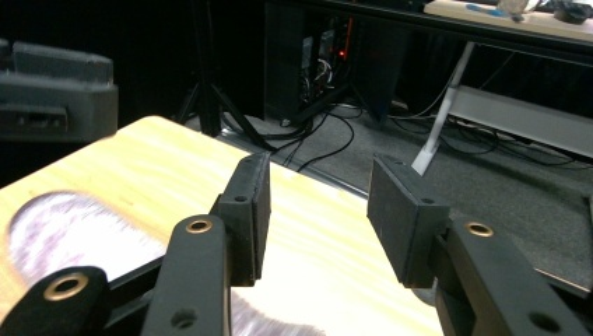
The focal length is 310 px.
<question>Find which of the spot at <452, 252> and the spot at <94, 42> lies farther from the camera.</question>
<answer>The spot at <94, 42>.</answer>
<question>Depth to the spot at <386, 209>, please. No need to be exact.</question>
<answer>92 mm.</answer>
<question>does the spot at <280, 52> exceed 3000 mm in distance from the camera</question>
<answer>No.</answer>
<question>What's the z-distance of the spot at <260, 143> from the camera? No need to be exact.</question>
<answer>1478 mm.</answer>
